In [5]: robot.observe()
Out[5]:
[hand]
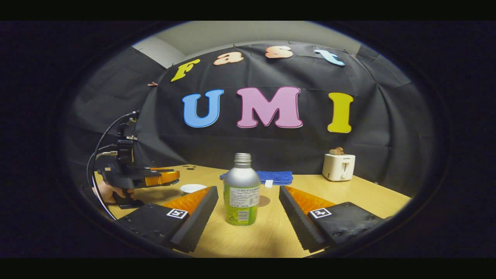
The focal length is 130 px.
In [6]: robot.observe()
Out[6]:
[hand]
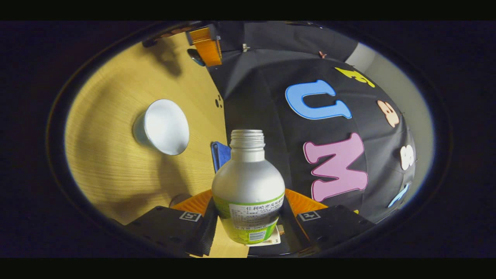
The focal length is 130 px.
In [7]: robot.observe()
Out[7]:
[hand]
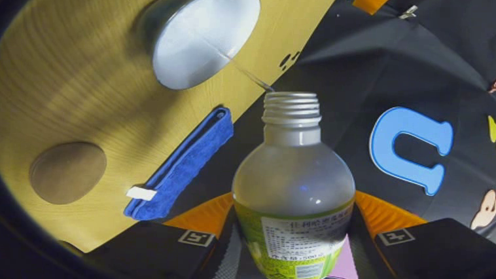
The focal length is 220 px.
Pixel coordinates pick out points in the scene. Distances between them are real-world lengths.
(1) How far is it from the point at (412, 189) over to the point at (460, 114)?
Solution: 30.3cm
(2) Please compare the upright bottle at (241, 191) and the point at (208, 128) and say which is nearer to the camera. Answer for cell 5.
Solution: the upright bottle at (241, 191)
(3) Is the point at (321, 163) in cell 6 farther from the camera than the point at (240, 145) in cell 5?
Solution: no
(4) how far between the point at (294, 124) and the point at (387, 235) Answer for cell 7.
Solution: 6.7cm
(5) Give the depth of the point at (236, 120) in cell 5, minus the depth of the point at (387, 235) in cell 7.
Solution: 64.3cm
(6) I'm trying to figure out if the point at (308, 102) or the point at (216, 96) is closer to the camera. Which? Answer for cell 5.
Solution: the point at (308, 102)
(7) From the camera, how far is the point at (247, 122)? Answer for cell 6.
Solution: 60.3cm
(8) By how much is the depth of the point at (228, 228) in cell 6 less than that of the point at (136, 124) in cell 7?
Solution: 5.9cm
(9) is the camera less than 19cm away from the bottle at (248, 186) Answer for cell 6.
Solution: yes
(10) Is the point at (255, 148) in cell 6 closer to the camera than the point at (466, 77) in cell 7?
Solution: yes
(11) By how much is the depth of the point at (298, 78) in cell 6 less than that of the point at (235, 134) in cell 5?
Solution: 22.5cm
